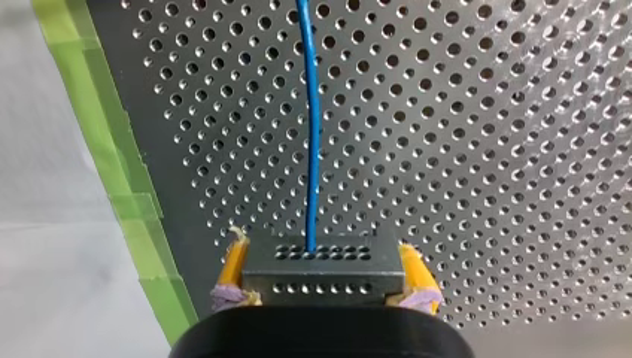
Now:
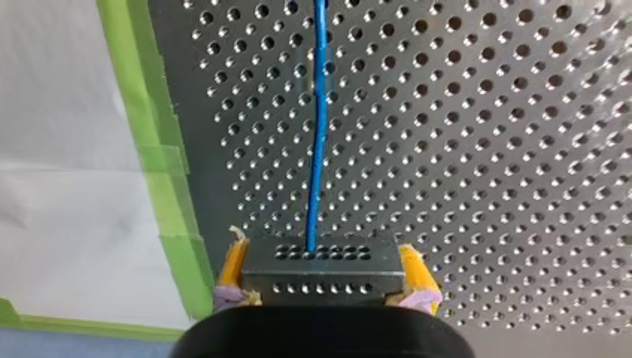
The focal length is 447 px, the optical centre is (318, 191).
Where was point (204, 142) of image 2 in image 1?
[175, 186]
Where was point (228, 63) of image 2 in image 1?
[192, 111]
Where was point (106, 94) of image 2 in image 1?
[75, 150]
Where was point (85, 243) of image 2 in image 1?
[65, 296]
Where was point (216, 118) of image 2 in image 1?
[185, 162]
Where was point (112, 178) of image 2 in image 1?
[87, 229]
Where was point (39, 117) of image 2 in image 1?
[9, 177]
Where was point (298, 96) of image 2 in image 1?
[261, 135]
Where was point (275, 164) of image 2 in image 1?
[245, 200]
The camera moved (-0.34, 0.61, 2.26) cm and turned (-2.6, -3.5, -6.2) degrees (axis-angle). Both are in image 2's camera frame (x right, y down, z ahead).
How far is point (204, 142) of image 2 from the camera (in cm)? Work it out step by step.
Match in image 1: (175, 186)
Lens distortion: small
With the camera's turn undone = (175, 186) rotated by (2.6, 3.5, 6.2) degrees = (207, 152)
Disparity in y = 152 - 142 = 10 px
Pixels from centre = 152 - 191 = -39 px
Depth = (focal length × move down - pixels from centre × move ahead) / disparity = (447 × 0.61 - (-39) × 2.26) / 10 = (272.67 - (-88.14)) / 10 = 360.81 / 10 = 36.1 cm
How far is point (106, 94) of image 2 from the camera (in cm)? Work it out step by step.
Match in image 1: (75, 150)
Lens distortion: small
With the camera's turn undone = (75, 150) rotated by (2.6, 3.5, 6.2) degrees = (115, 107)
Disparity in y = 107 - 94 = 13 px
Pixels from centre = 107 - 191 = -84 px
Depth = (focal length × move down - pixels from centre × move ahead) / disparity = (447 × 0.61 - (-84) × 2.26) / 13 = (272.67 - (-189.84)) / 13 = 462.51 / 13 = 35.6 cm
